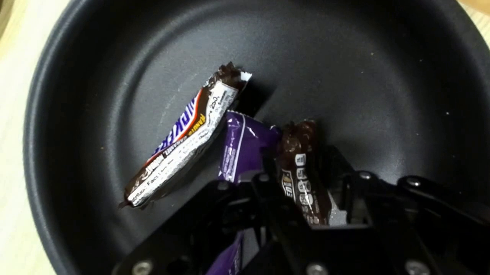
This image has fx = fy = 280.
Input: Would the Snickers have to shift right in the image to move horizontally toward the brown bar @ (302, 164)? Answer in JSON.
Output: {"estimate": "yes"}
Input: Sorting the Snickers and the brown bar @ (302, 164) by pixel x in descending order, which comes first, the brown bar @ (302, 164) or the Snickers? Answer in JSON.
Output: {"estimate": "the brown bar"}
